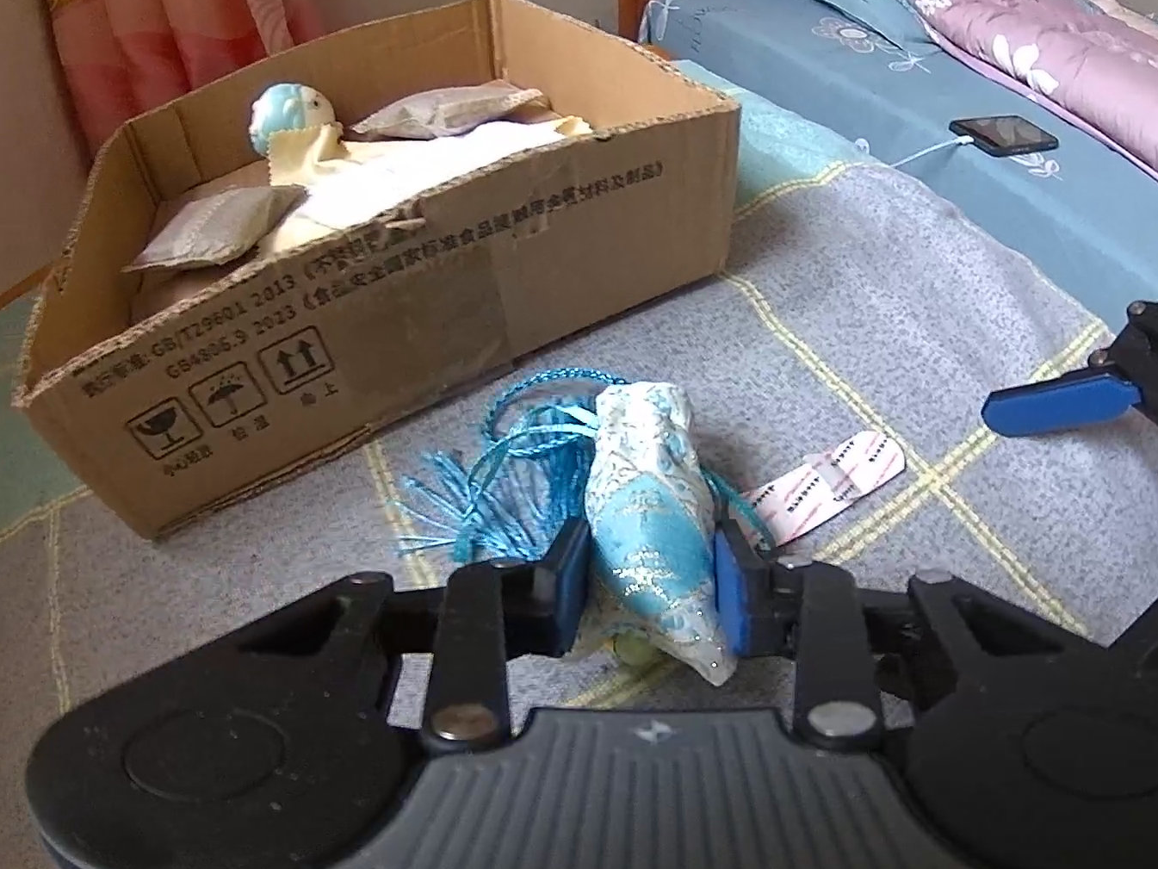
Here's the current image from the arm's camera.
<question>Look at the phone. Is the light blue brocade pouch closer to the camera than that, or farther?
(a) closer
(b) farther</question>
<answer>a</answer>
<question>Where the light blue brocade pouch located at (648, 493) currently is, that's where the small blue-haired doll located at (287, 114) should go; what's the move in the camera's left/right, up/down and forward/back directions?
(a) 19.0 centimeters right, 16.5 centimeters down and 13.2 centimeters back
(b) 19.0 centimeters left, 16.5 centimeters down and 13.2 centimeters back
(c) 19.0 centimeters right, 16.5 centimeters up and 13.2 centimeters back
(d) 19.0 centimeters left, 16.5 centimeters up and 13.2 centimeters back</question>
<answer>a</answer>
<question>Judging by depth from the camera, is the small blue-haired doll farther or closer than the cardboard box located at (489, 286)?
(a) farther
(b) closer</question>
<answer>a</answer>
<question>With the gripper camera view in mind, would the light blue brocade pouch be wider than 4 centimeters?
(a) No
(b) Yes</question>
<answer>a</answer>
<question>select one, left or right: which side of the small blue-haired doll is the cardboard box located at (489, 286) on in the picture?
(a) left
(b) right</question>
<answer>b</answer>
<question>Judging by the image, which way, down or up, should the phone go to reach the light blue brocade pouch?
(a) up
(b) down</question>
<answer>b</answer>
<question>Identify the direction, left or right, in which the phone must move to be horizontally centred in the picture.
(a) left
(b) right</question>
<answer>a</answer>
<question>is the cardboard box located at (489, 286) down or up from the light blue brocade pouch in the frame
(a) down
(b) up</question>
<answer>b</answer>
